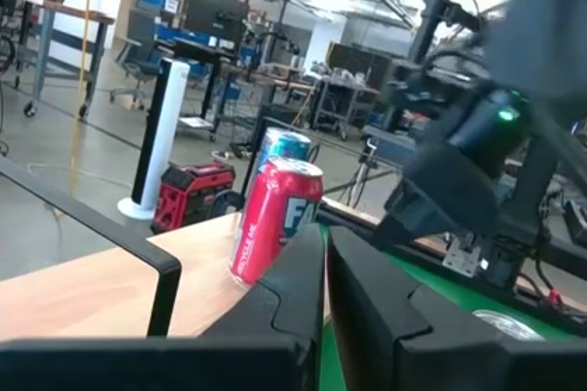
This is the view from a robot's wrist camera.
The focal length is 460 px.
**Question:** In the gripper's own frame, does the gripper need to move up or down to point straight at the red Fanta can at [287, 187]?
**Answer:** Go down.

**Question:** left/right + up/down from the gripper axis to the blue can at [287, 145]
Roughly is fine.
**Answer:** It's 1 cm left and 9 cm down.

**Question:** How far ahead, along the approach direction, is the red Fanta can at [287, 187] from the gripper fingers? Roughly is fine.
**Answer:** 29 cm.

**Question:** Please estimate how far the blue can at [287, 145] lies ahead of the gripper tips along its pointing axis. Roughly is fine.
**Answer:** I'd say 36 cm.

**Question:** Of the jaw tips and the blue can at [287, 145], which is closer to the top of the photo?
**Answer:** The blue can at [287, 145] is closer to the top edge than the jaw tips.

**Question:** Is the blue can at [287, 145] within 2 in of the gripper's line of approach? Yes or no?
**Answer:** No.

